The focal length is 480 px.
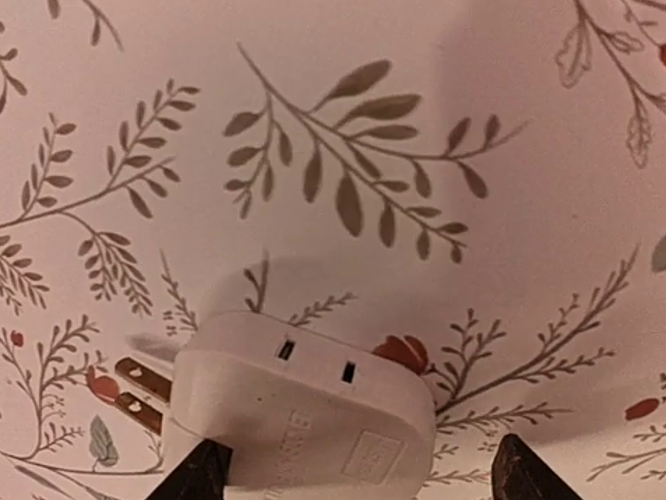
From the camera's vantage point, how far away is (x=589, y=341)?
0.087 m

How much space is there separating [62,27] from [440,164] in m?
0.083

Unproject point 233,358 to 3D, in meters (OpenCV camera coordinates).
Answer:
(-0.019, 0.020, 0.087)

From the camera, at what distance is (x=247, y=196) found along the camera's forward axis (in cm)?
8.9

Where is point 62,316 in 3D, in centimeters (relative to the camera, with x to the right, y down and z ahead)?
(-7.1, 1.8, 11.1)

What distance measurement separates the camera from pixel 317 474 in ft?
0.308

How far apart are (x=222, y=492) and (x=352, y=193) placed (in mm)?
71

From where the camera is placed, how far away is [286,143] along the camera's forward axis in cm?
8.4

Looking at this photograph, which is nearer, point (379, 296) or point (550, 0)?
point (550, 0)

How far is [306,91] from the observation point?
0.261ft

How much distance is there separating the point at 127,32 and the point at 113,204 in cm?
3.6

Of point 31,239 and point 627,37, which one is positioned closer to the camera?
point 627,37

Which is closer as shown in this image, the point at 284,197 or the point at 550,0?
the point at 550,0

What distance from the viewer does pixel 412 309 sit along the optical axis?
0.091m

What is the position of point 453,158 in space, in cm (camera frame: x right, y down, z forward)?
(2.1, -1.6, 7.9)

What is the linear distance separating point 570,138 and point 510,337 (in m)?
0.040

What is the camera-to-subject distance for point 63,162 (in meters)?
0.094

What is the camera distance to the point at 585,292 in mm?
84

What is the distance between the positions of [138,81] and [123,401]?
0.266 ft

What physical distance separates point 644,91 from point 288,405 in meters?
0.088

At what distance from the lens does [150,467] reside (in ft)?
0.416
